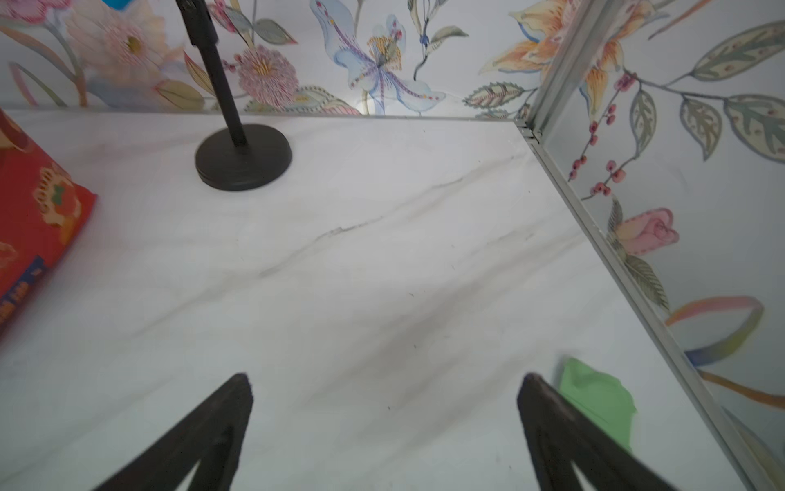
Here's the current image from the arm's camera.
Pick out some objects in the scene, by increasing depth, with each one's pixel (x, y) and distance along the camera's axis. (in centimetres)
- green cloth: [601, 397], 21.0 cm
- black stand: [238, 156], 33.7 cm

